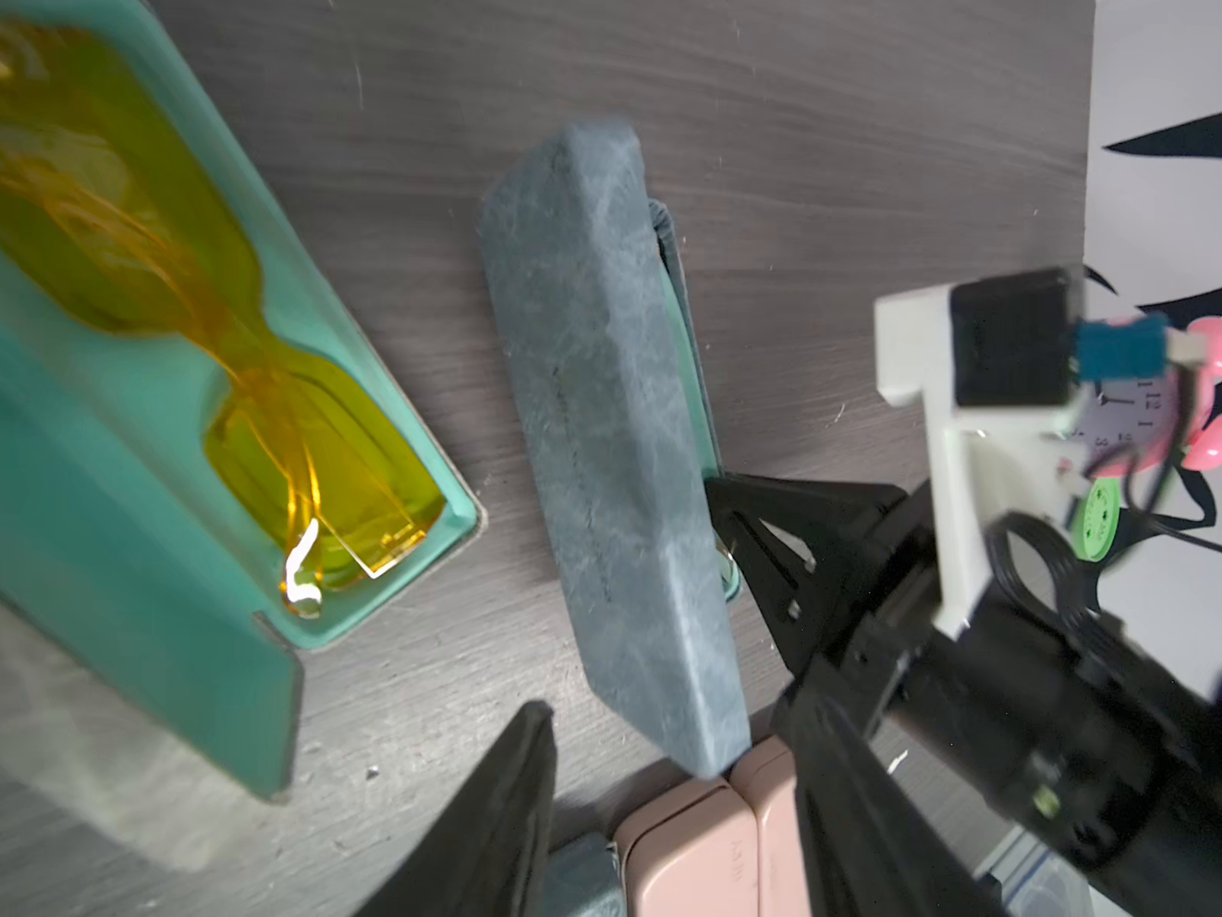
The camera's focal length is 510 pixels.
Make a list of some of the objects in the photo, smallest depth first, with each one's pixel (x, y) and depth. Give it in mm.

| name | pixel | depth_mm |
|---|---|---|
| pink case | [691, 850] | 228 |
| green round object | [1095, 523] | 399 |

